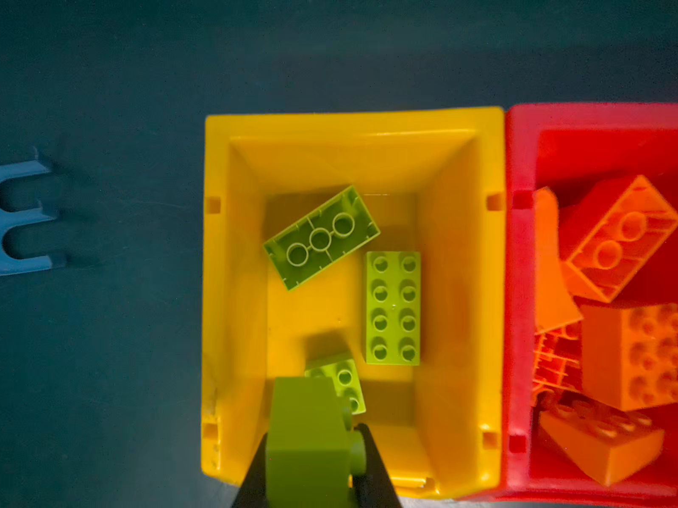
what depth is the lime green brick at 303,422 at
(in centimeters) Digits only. 7.3
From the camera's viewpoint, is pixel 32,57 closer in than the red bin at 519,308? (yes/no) no
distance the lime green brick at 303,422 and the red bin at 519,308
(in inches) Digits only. 3.8
